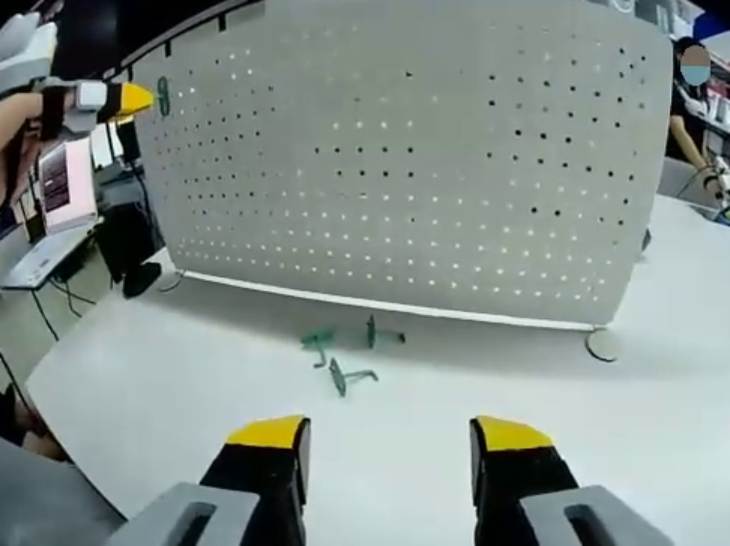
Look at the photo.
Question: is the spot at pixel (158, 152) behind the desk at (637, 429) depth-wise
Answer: Yes.

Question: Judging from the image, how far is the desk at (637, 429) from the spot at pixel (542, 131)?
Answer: 315 mm.

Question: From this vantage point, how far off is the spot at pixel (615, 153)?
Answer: 220 mm.

